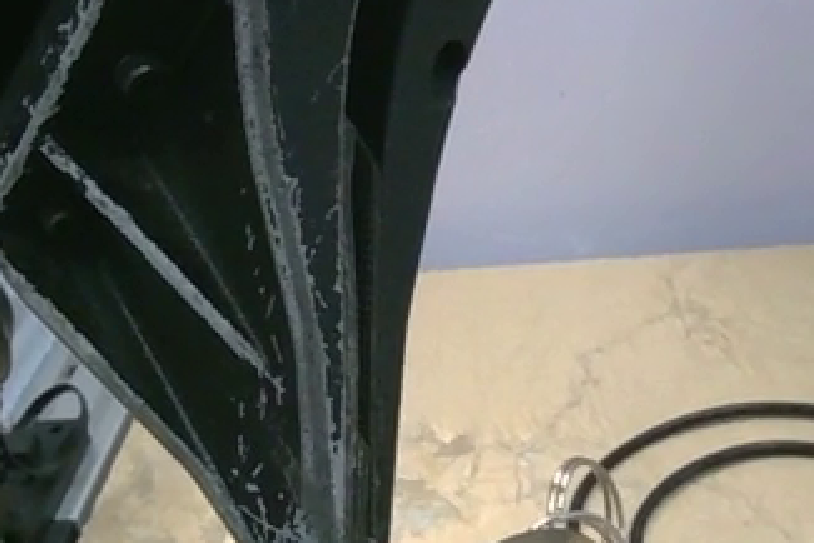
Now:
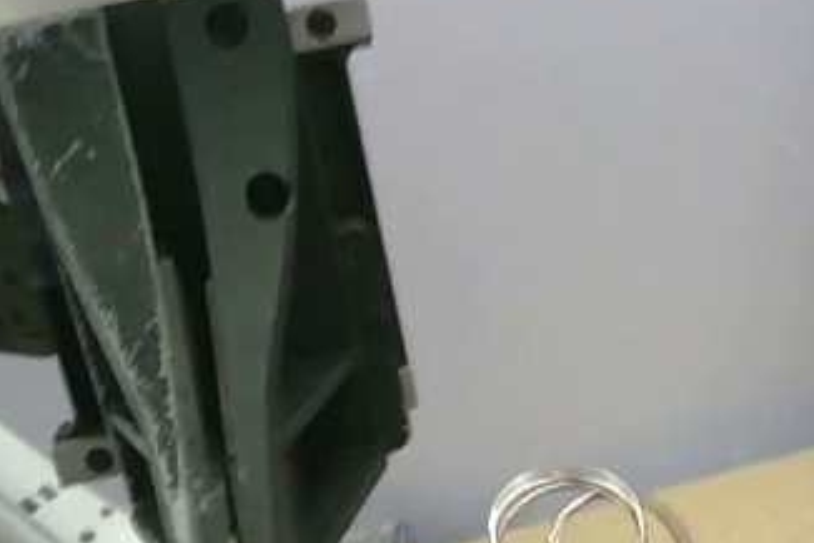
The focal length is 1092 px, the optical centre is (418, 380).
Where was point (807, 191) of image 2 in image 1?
out of view
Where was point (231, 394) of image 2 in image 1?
moved
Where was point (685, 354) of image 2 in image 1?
[544, 123]
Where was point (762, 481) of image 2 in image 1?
[592, 278]
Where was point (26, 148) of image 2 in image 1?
moved
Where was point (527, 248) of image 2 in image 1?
out of view
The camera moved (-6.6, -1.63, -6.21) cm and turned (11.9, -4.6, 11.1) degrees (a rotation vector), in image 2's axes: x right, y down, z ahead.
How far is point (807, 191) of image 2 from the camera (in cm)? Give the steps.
In image 1: out of view, so can't triangulate
Depth ≈ 66.7 cm
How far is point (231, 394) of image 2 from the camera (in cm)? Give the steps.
In image 1: it moved, so can't triangulate
Depth ≈ 17.3 cm
